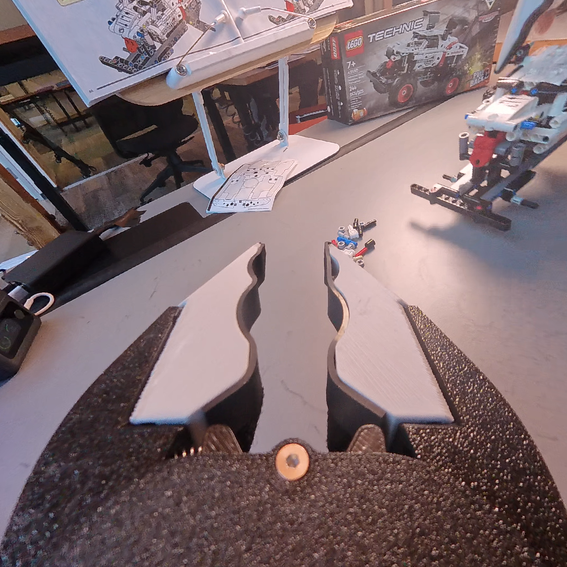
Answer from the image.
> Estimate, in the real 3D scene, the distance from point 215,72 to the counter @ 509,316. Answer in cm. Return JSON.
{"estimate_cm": 39.1}
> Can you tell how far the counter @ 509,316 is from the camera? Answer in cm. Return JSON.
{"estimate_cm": 19.7}
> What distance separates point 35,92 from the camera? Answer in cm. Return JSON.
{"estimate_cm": 393.2}
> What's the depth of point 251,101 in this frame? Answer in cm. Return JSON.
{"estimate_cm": 201.3}
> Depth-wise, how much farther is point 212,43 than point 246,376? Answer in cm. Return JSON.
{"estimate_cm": 26.6}
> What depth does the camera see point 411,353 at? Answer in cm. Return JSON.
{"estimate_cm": 7.7}
